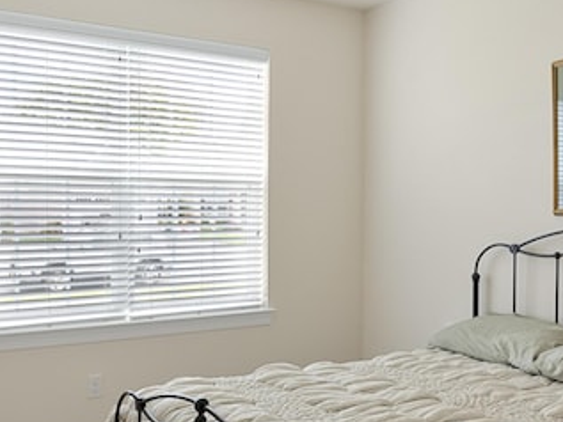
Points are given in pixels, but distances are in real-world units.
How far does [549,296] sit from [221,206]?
1883mm

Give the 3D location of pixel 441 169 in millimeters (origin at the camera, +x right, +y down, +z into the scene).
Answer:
(933, -245, 4012)

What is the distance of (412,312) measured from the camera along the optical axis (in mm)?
4207

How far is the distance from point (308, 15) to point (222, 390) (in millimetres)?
2686

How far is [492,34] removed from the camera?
3703 mm

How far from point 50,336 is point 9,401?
371mm

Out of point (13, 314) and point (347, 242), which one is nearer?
point (13, 314)

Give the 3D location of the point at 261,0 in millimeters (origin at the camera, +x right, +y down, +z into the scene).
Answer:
(-121, -1299, 4196)

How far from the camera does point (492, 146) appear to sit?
3705mm

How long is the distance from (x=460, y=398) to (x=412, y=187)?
1.85 meters

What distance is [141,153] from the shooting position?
3.82 meters

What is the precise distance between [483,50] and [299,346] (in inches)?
82.9

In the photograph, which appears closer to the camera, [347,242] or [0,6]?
[0,6]

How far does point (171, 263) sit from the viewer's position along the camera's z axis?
3942mm

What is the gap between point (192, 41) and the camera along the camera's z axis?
395cm

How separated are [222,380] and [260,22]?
7.73 ft

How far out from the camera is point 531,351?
2975 millimetres

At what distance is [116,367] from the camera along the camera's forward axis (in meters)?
3.75

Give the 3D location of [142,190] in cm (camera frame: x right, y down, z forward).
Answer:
(-78, -12, 383)

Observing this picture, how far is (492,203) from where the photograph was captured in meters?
3.70

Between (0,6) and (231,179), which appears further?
(231,179)
